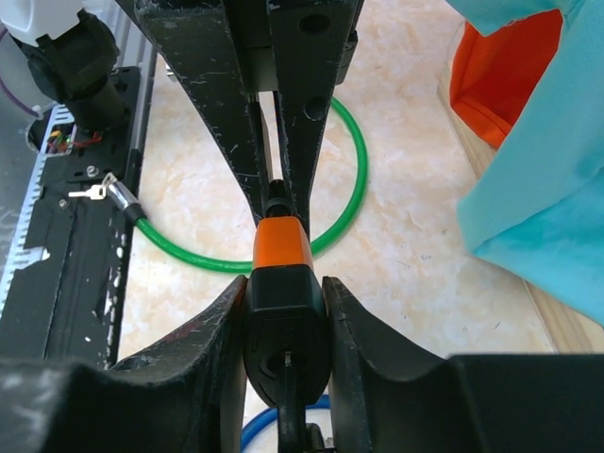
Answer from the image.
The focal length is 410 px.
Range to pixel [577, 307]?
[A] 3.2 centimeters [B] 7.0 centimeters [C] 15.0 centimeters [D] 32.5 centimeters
[D]
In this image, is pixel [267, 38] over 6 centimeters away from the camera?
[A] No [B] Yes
[B]
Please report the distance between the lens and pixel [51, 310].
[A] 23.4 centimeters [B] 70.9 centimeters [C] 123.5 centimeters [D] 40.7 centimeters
[D]
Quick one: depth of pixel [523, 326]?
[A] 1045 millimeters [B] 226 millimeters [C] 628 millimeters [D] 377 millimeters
[D]
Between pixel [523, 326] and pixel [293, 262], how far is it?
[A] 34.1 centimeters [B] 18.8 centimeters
[A]
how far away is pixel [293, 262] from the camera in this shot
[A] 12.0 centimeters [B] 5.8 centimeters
[A]
